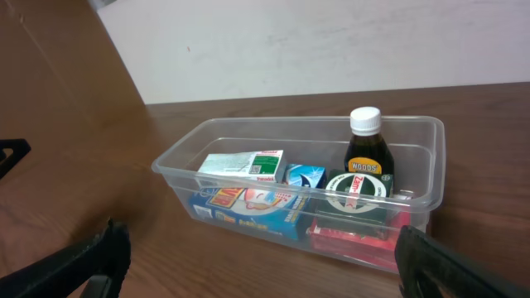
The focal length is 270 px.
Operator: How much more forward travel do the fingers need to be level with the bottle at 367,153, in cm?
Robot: about 18.5 centimetres
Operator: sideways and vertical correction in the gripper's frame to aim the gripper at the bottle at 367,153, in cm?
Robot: 10.9 centimetres to the right and 5.2 centimetres down
